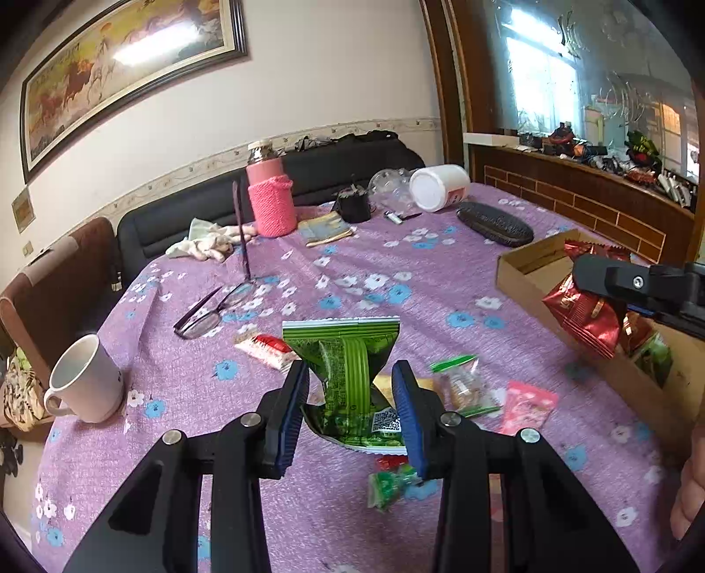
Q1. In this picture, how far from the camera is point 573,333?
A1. Around 10.5 centimetres.

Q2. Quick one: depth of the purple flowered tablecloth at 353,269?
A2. The camera is 33.4 centimetres from the purple flowered tablecloth at 353,269.

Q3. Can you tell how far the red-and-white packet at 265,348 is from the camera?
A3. Roughly 22.4 centimetres from the viewpoint.

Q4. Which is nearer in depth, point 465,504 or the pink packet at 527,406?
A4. Point 465,504 is in front.

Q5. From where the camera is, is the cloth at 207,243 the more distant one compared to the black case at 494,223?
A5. yes

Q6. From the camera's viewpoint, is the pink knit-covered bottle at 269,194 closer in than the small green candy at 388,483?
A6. no

